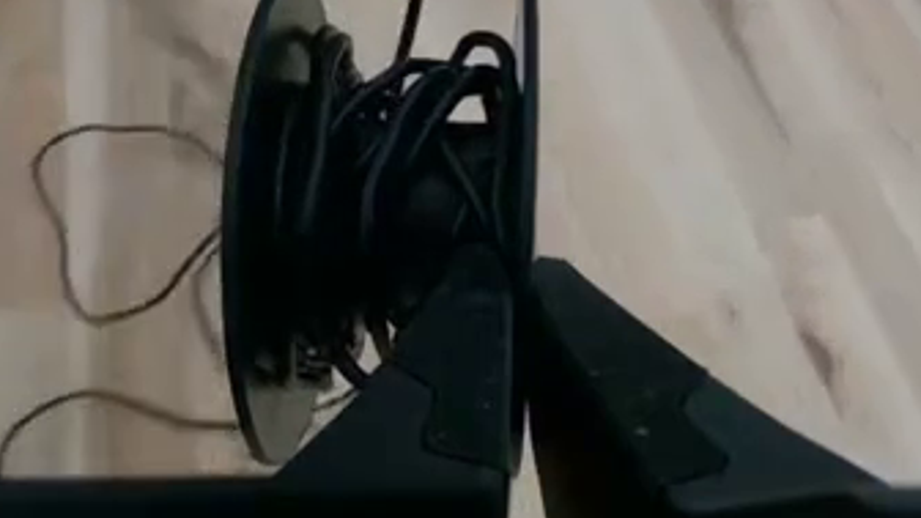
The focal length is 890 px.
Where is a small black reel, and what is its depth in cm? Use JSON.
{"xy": [371, 185], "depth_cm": 12.2}
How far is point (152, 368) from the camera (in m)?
0.331
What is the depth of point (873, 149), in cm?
47.5
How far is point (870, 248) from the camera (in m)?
0.436
